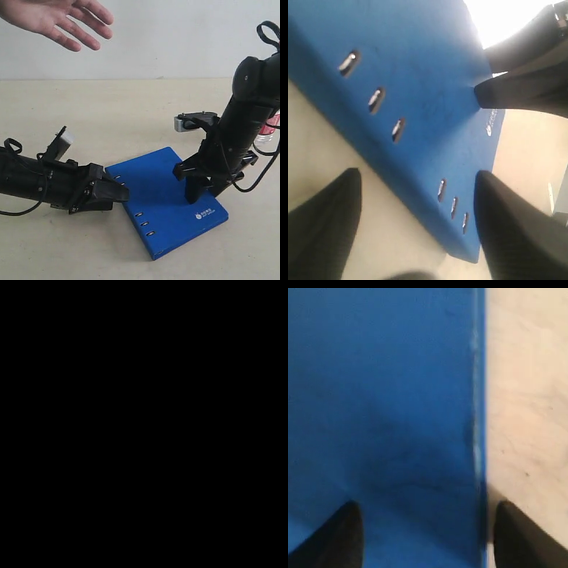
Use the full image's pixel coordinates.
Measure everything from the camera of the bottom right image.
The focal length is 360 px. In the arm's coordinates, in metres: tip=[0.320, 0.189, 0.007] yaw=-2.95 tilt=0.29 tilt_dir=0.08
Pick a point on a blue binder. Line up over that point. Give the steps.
Blue binder: at (380, 476)
Going straight down, the gripper lands at: (429, 525)
Gap right in the image ~ -0.016 m
Gap up in the image ~ 0.016 m
Image right, in the arm's axes = (cos(yaw), sin(yaw)) = (cos(-2.95), sin(-2.95)) = (-0.982, -0.190)
Image up, in the arm's axes = (-sin(yaw), cos(yaw)) = (0.190, -0.982)
Move = gap right * image right + gap up * image up = -0.016 * (-0.982, -0.190) + 0.016 * (0.190, -0.982) = (0.019, -0.013) m
Target = tip + move = (0.320, 0.189) + (0.019, -0.013) = (0.339, 0.176) m
Distance to move = sqrt(0.019**2 + (-0.013)**2) = 0.023 m
Lined up before the move (within 0.02 m)? 0.023 >= 0.02, so no
